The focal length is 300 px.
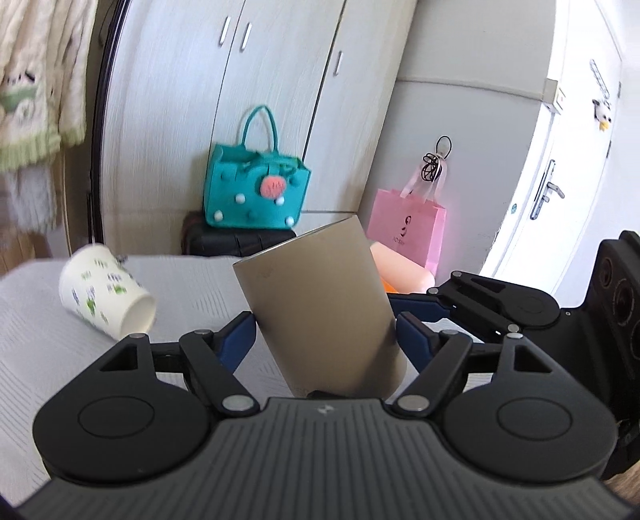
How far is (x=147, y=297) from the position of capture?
0.709ft

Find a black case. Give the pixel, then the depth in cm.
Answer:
(236, 239), 82.5 cm

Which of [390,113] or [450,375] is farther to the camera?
[390,113]

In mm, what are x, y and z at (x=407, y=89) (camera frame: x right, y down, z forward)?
(348, -656, 1088)

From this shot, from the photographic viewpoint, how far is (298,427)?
0.052 meters

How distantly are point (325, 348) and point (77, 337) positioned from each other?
0.233 meters

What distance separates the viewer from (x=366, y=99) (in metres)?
1.064

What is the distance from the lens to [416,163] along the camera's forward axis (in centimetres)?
107.3

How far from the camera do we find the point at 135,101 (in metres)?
0.648

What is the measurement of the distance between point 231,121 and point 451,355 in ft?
3.060

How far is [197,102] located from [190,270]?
0.655m

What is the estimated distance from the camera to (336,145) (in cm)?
110.2

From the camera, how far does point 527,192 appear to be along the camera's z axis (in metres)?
0.752

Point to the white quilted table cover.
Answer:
[48,360]

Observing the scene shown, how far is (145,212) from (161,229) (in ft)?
0.271

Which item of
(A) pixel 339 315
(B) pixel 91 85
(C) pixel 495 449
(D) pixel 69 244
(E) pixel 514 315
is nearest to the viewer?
(C) pixel 495 449

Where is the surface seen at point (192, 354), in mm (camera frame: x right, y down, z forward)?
(-41, 33, 82)

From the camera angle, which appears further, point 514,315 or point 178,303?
point 178,303

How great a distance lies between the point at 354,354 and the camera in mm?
128
